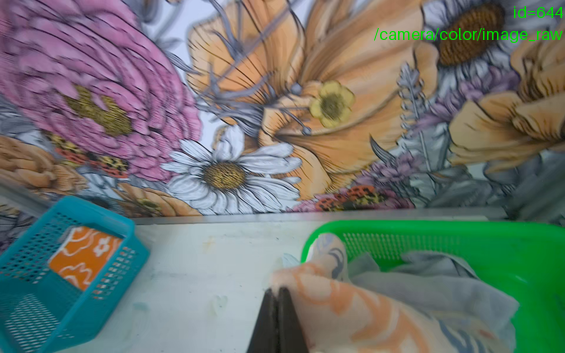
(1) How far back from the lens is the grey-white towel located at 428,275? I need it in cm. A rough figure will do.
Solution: 30
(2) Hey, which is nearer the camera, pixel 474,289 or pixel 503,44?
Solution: pixel 503,44
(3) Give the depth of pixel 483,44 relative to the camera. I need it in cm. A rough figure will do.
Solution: 20
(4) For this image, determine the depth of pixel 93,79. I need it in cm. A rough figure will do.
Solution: 29
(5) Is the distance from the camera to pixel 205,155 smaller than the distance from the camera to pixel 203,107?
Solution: no
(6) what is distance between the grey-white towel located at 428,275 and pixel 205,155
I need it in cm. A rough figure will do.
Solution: 42
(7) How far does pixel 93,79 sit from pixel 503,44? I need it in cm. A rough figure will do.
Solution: 50
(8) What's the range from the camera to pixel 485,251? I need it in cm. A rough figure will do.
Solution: 29
